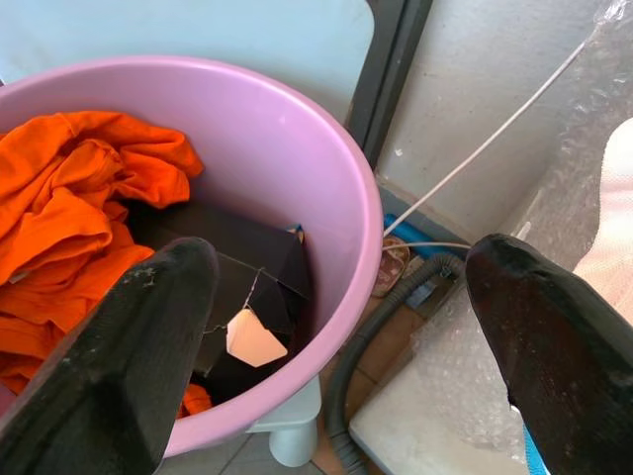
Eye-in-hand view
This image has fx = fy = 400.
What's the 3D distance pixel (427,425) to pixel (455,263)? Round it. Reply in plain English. The straight-line distance between pixel (427,425) and pixel (455,263) is 19 inches.
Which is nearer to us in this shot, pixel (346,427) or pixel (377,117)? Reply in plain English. Of pixel (346,427) and pixel (377,117), the one in front from the camera's view is pixel (346,427).
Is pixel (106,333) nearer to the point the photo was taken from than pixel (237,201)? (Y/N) Y
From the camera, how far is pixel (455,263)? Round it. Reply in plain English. From the lens, pixel (455,263) is about 34 inches away.
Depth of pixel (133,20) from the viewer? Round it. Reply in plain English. The depth of pixel (133,20) is 14 inches.
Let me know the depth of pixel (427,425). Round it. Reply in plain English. The camera sees pixel (427,425) at a depth of 18 inches.
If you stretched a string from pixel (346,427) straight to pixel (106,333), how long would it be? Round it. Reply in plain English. distance from pixel (346,427) to pixel (106,333) is roughly 29 inches
